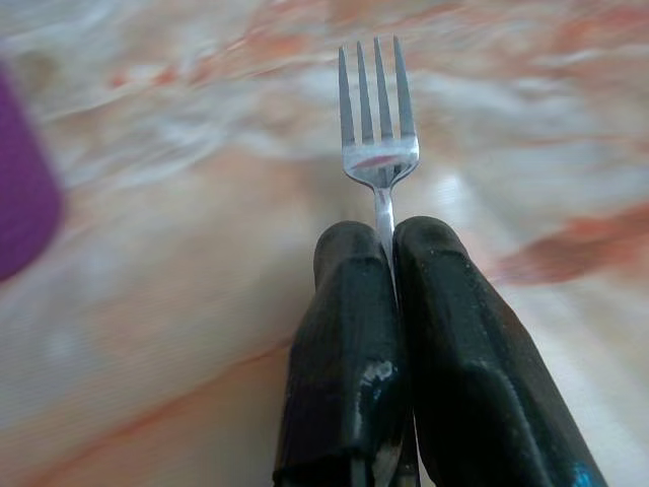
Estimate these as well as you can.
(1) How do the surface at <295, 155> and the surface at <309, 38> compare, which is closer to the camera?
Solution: the surface at <295, 155>
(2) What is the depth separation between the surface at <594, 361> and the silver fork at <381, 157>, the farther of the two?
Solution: 36 millimetres
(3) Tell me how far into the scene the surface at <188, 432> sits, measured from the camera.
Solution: 85 millimetres
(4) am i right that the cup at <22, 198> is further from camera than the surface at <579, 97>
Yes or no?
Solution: no
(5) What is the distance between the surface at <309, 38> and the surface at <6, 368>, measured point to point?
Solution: 173 millimetres
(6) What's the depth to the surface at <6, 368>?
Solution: 96 millimetres
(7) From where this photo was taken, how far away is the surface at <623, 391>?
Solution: 88 millimetres
